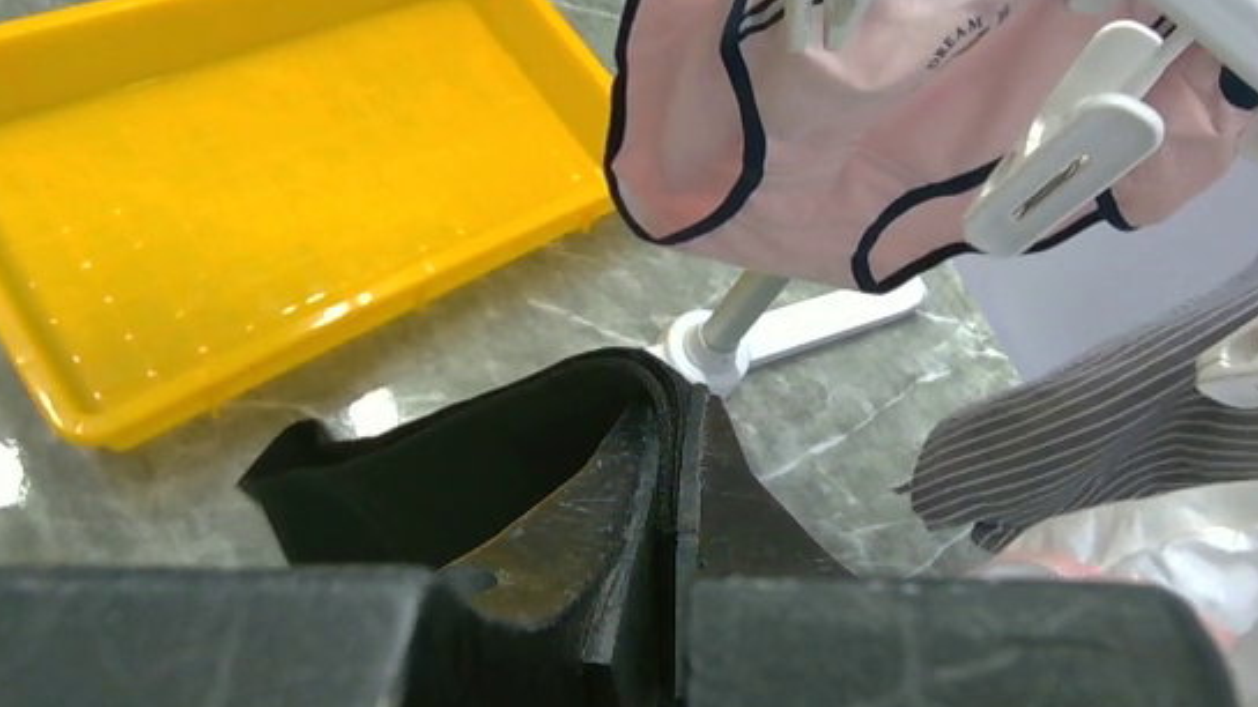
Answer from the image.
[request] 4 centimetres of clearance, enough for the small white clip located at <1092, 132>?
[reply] yes
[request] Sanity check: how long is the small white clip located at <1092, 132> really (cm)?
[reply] 6.3 centimetres.
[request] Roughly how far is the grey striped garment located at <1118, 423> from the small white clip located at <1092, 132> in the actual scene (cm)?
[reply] My estimate is 20.7 centimetres.
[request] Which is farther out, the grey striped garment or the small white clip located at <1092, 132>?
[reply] The farther one is the grey striped garment.
